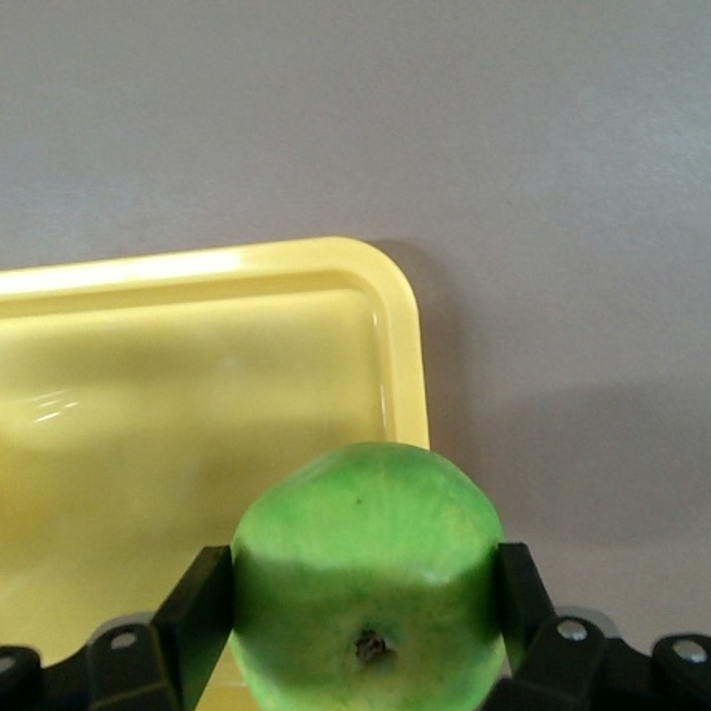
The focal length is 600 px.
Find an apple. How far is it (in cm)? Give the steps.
Pixel: (364, 554)
Endpoints: (234, 579), (490, 579)
Span in pixels = 490 - 234 = 256 px
Physical span ≈ 6.4 cm
Distance from the camera = focal length · physical span / span in pixels = 600 · 6.4 / 256 = 15.0 cm
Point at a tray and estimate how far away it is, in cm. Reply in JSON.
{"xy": [113, 404], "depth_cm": 31.3}
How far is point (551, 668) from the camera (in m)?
0.100
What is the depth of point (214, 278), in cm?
26.5
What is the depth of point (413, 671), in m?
0.138
